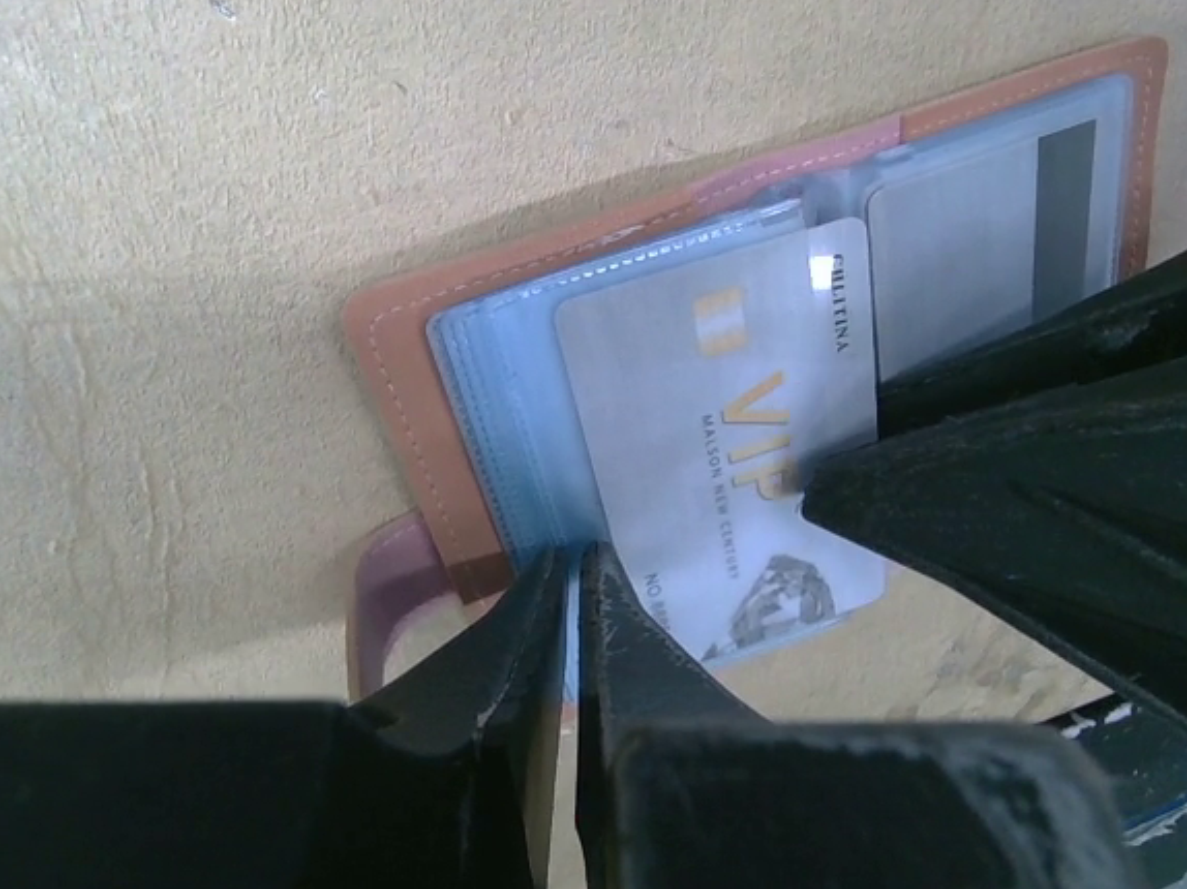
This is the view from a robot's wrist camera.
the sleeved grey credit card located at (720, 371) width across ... 2.1 inches.
